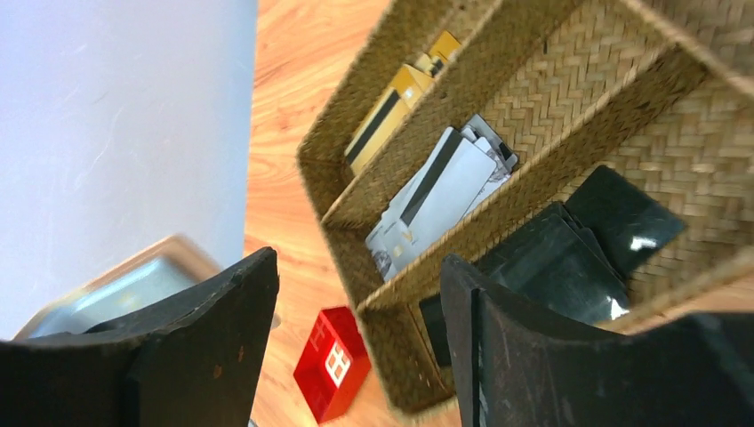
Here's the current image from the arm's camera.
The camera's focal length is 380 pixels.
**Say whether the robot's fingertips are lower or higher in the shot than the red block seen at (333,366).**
higher

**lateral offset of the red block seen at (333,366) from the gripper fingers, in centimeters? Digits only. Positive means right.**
-3.6

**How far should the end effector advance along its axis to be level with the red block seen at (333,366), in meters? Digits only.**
0.050

